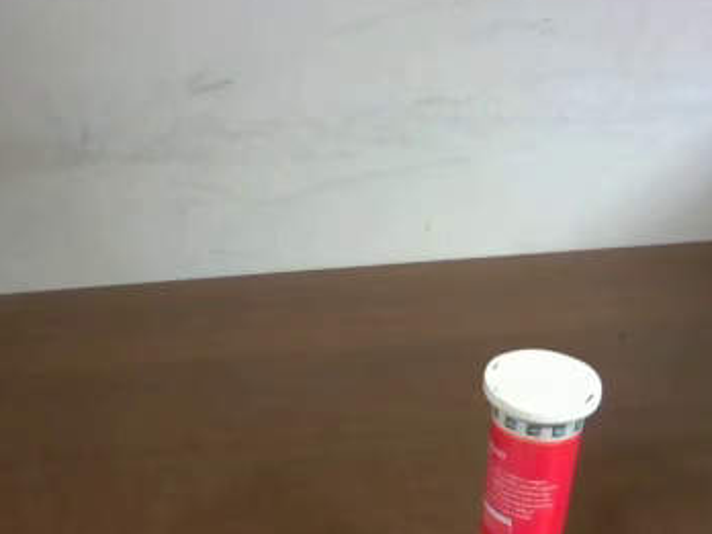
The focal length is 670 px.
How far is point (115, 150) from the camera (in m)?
0.56
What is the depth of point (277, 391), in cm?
45.2
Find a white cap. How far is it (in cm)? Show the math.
Pixel: (541, 385)
Endpoints: (483, 387), (600, 387)
Span in pixels = 600 − 483 = 117 px
Real span ≈ 3.5 cm
Distance from the camera = focal length × real span / span in pixels = 670 × 3.5 / 117 = 20.0 cm
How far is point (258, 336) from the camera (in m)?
0.52
